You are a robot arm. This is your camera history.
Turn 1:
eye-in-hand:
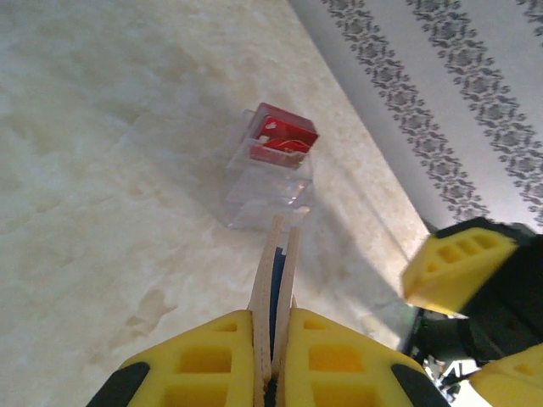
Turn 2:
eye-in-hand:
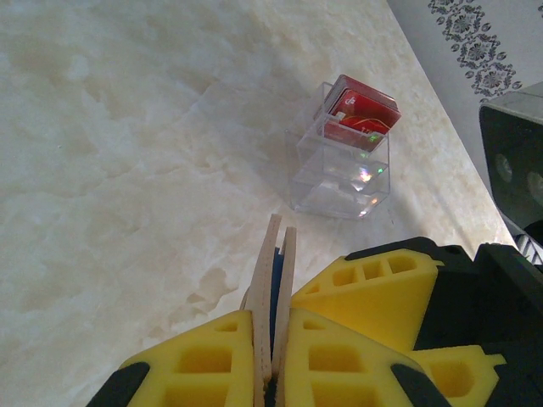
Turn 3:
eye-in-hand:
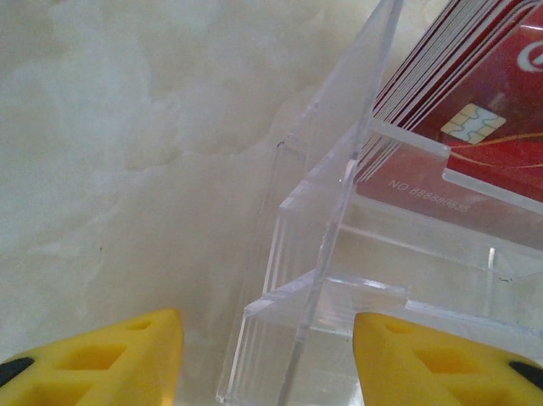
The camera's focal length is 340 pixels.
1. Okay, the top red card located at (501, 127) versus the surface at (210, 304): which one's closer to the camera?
the top red card located at (501, 127)
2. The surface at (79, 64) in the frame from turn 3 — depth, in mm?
approximately 109 millimetres
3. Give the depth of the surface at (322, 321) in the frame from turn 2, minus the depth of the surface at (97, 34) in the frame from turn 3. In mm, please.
-28 millimetres
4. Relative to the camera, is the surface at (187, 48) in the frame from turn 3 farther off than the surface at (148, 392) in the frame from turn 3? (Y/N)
Y
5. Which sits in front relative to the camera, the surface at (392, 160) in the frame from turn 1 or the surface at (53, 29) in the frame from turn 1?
the surface at (53, 29) in the frame from turn 1
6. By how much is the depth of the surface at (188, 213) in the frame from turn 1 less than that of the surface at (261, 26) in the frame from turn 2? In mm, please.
58 millimetres
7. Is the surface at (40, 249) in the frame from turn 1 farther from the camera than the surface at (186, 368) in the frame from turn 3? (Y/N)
Y
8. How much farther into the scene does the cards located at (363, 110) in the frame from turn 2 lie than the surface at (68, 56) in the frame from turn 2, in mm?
approximately 83 millimetres
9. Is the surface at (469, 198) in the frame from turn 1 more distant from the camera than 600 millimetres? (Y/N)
Y
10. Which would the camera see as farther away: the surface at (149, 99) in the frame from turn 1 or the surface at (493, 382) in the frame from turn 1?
the surface at (149, 99) in the frame from turn 1
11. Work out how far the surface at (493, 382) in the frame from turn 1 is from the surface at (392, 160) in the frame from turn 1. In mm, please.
approximately 681 millimetres
